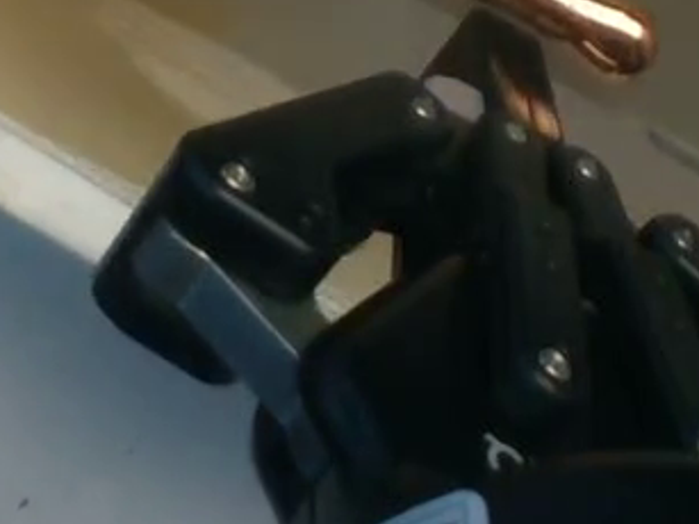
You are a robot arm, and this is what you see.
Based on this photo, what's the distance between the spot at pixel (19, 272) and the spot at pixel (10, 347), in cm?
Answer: A string stretched from the spot at pixel (19, 272) to the spot at pixel (10, 347) would measure 2.6 centimetres.
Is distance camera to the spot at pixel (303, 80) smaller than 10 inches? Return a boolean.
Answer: false
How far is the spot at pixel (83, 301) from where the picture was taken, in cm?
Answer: Relative to the camera, the spot at pixel (83, 301) sits at a depth of 47.8 centimetres.
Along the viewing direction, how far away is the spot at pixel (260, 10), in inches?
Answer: In camera coordinates, the spot at pixel (260, 10) has a depth of 19.1 inches.
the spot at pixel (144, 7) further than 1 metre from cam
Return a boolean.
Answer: false
